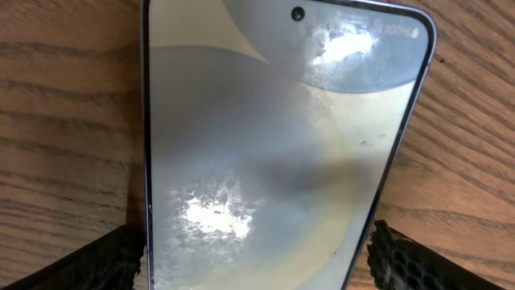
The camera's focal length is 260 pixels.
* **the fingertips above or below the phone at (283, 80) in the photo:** below
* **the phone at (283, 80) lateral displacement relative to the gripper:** right 0.8 centimeters
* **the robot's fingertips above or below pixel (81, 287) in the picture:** above
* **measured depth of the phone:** 7.0 centimeters
